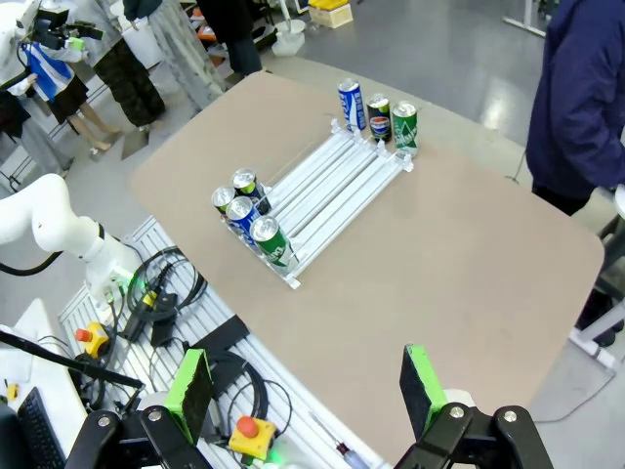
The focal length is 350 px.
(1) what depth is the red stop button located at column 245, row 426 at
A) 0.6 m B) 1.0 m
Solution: A) 0.6 m
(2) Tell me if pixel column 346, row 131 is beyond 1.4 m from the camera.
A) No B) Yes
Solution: A) No
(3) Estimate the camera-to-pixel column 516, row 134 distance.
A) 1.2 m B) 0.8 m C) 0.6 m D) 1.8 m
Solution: D) 1.8 m
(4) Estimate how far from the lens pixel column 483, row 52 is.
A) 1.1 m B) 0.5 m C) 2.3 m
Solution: C) 2.3 m
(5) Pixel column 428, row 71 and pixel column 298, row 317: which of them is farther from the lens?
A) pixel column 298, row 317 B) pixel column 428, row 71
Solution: B) pixel column 428, row 71
